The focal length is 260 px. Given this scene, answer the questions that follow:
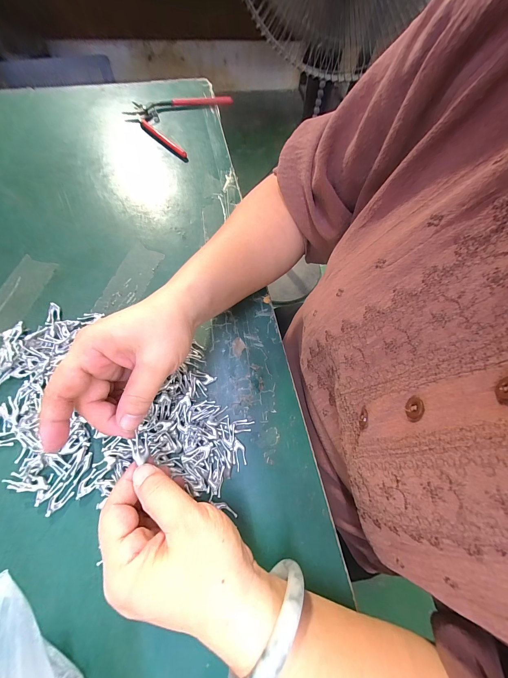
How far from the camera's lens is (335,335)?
0.196 metres

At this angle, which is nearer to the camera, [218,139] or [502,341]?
[502,341]

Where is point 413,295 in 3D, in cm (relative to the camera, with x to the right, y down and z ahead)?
(9.5, -2.5, 15.4)

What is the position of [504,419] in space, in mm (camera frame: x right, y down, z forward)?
(115, 37, 120)

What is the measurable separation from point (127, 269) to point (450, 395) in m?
0.326

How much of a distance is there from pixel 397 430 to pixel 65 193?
460 mm

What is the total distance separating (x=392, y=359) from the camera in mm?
168

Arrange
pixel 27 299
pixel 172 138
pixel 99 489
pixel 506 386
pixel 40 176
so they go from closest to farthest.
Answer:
1. pixel 506 386
2. pixel 99 489
3. pixel 27 299
4. pixel 40 176
5. pixel 172 138

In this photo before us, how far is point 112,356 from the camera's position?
0.581ft

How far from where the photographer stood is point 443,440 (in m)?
0.137

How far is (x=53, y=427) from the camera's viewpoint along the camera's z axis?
165mm

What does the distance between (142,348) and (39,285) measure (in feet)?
0.706

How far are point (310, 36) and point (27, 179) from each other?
539mm

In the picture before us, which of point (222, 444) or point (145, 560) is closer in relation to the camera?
point (145, 560)

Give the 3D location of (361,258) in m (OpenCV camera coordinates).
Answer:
(0.077, -0.058, 0.186)

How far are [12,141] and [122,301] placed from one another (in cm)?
33.2

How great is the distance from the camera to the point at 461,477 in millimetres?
127

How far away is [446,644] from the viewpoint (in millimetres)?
168

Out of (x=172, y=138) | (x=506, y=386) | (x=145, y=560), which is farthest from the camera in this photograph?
(x=172, y=138)

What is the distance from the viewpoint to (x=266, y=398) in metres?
0.262

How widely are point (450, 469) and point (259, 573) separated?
5.04 inches

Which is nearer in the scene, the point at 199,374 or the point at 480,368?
the point at 480,368

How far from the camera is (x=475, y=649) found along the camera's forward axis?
15.9 cm
